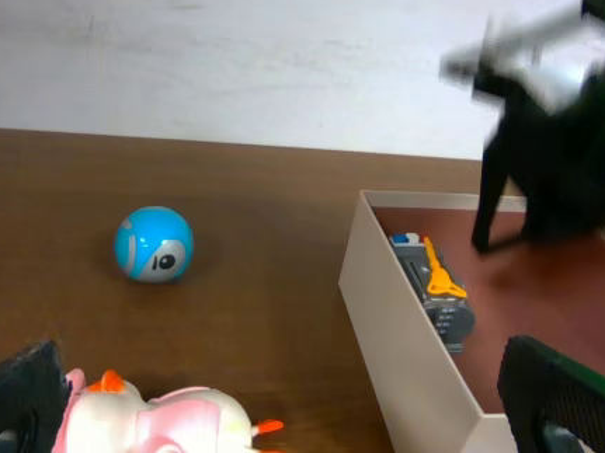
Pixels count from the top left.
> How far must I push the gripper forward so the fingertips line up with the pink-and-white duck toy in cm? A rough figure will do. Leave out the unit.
7
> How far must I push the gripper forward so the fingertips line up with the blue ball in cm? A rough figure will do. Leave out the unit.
22
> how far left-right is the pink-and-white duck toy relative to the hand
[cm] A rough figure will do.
left 4
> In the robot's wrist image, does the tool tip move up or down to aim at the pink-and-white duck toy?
down
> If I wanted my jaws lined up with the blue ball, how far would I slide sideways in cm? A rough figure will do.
left 10
